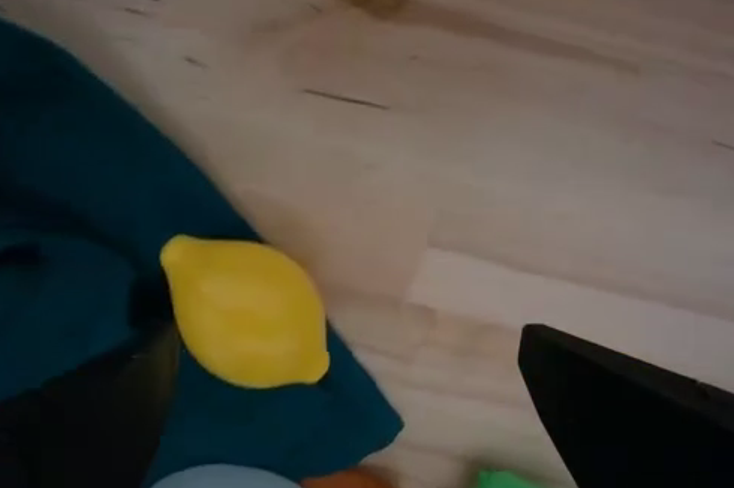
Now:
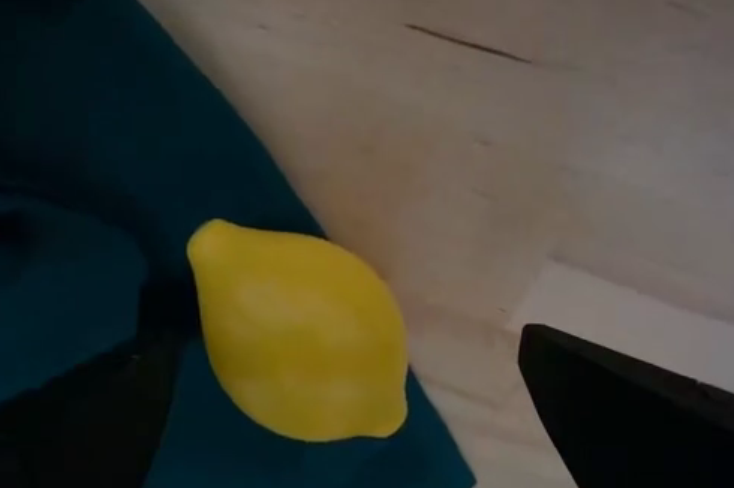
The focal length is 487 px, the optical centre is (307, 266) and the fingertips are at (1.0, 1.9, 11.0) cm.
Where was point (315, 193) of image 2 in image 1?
[249, 209]
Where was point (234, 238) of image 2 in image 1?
[193, 247]
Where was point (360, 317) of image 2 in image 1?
[282, 294]
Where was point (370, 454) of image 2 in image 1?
[316, 404]
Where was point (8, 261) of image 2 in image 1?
[27, 280]
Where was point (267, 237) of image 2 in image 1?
[217, 244]
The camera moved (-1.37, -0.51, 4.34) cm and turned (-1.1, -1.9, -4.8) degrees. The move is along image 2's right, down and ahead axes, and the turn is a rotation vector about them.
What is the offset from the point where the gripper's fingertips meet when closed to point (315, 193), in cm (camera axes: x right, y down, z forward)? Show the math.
Match in image 1: (249, 209)
Lens distortion: small
Corrected for the turn = (249, 209) rotated by (1.1, 1.9, 4.8) degrees = (271, 196)
Parallax in x = 271 - 315 = -44 px
Pixels from centre = 271 - 307 = -36 px
Depth = (focal length * move right - pixels from centre * move ahead) / parallax = (487 * (-1.37) - (-36) * 4.34) / (-44) = (-667.19 - (-156.24)) / (-44) = -510.95 / (-44) = 11.6 cm
Right of the camera = (x - centre x) * depth / focal length = (315 - 307) * 11.6 / 487 = 0.2 cm
Down from the camera = (y - centre y) * depth / focal length = (193 - 266) * 11.6 / 487 = -1.7 cm
Offset = (right, down, depth) - fingertips = (0.2, -1.7, 11.6) - (1.0, 1.9, 11.0) = (-0.8, -3.6, 0.6) cm
Is that point where the fingertips would close? no
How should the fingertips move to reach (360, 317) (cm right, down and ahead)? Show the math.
Match in image 1: (282, 294)
Lens distortion: small
Corrected for the turn = (282, 294) rotated by (1.1, 1.9, 4.8) degrees = (296, 283)
Parallax in x = 296 - 360 = -64 px
Pixels from centre = 296 - 307 = -11 px
Depth = (focal length * move right - pixels from centre * move ahead) / parallax = (487 * (-1.37) - (-11) * 4.34) / (-64) = (-667.19 - (-47.74)) / (-64) = -619.45 / (-64) = 9.7 cm
Right of the camera = (x - centre x) * depth / focal length = (360 - 307) * 9.7 / 487 = 1.1 cm
Down from the camera = (y - centre y) * depth / focal length = (317 - 266) * 9.7 / 487 = 1.0 cm
Offset = (right, down, depth) - fingertips = (1.1, 1.0, 9.7) - (1.0, 1.9, 11.0) = (0.1, -0.9, -1.3) cm
Is that point where the fingertips would close? maybe
